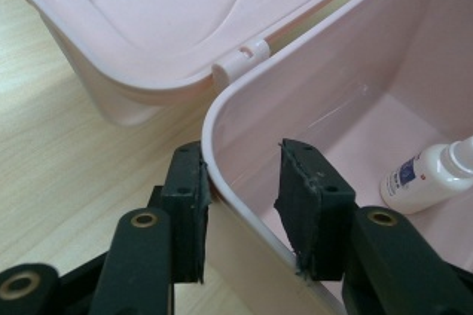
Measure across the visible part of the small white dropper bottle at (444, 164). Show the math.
True span ≈ 3.0 cm
Edges: (434, 144), (459, 193)
Apparent span = sqrt((459 - 434)^2 + (193 - 144)^2) = 55 px
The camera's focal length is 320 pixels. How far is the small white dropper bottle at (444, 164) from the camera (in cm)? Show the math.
Depth = focal length * true span / apparent span = 320 * 3.0 / 55 = 17.5 cm
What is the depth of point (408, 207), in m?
0.21
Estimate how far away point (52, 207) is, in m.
0.20
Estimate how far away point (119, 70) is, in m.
0.11
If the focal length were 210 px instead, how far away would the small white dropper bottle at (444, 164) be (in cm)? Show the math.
Depth = focal length * true span / apparent span = 210 * 3.0 / 55 = 11.5 cm
